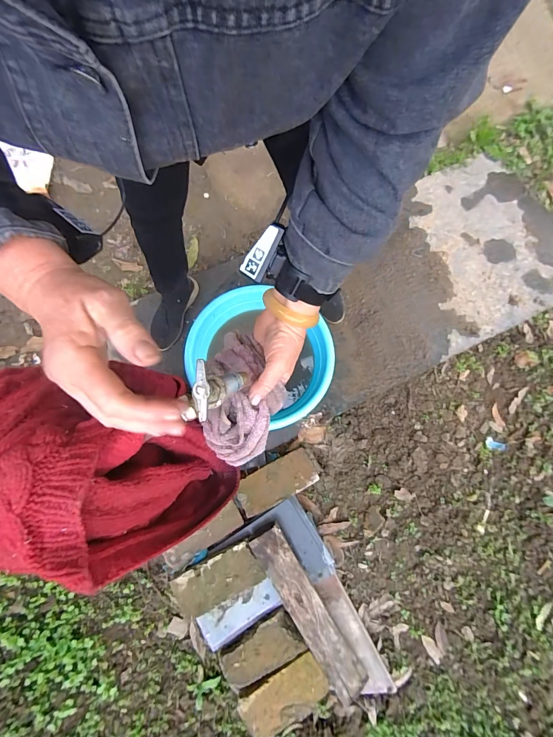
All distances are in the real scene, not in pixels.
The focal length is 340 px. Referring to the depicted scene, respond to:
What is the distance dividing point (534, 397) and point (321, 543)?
2.968 ft

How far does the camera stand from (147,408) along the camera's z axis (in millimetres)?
234

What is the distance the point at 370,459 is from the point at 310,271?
91.5 cm

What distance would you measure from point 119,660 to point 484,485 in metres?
1.301

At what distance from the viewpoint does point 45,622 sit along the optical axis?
104.2 cm

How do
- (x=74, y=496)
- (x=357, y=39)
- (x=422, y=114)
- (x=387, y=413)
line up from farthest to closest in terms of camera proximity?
1. (x=387, y=413)
2. (x=74, y=496)
3. (x=422, y=114)
4. (x=357, y=39)

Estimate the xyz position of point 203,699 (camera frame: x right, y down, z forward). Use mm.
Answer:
(-230, 1048, 1071)

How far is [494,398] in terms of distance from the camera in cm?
120.4

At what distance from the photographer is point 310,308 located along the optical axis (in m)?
0.398

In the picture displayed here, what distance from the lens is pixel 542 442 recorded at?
118.6 cm

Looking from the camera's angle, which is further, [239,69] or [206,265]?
[206,265]

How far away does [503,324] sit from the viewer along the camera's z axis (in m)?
1.222

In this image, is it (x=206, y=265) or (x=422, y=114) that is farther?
(x=206, y=265)

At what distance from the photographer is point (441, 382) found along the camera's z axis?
1189mm

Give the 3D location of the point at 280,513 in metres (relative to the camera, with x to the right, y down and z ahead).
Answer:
(0.013, 0.446, 1.043)

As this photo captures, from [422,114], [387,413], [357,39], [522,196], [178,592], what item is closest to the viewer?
[357,39]

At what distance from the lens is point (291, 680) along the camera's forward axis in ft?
3.158

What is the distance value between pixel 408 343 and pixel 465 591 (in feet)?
2.706

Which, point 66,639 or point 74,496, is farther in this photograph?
point 66,639

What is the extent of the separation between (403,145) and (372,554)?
3.767 feet

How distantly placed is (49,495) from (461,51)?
43.4cm

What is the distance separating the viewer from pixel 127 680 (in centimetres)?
105.4

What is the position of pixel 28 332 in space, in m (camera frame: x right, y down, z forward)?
(-0.900, -0.132, 1.228)
